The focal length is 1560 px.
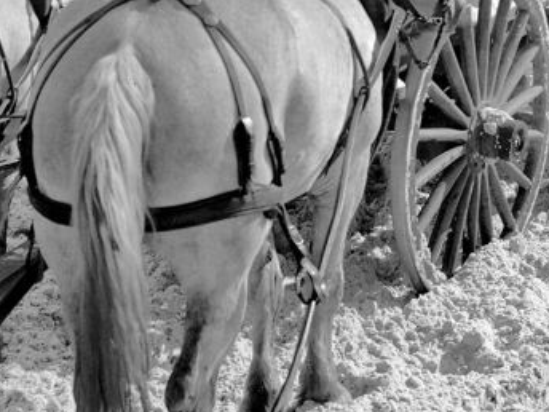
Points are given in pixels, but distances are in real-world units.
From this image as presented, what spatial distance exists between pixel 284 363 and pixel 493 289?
1.09 metres

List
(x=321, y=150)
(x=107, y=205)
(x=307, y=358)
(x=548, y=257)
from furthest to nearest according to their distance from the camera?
(x=548, y=257)
(x=307, y=358)
(x=321, y=150)
(x=107, y=205)

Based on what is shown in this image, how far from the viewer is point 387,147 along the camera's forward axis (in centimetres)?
681

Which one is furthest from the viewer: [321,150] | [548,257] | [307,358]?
[548,257]

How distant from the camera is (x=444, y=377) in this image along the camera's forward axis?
19.3 feet

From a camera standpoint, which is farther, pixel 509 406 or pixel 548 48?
pixel 548 48

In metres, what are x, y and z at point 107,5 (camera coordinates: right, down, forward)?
(-0.47, -0.57, 4.47)

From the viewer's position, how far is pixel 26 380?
19.2 feet

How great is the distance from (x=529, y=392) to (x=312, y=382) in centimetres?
80

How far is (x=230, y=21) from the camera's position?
448cm

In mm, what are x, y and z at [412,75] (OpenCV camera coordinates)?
(547, -516, 6173)

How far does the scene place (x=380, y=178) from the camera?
7.04m

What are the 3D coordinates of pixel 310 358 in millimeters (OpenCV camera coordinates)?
(133, 561, 5775)

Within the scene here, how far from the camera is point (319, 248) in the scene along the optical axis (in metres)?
5.46

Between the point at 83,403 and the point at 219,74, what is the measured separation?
955 mm

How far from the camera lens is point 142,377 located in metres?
4.13

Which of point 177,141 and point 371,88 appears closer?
point 177,141

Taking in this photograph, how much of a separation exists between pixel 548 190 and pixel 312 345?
269 cm

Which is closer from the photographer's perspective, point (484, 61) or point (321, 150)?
point (321, 150)

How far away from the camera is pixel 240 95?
14.1 feet

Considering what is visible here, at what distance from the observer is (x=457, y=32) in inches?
263

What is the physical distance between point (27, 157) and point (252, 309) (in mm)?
1422

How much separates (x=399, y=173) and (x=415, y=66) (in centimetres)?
45
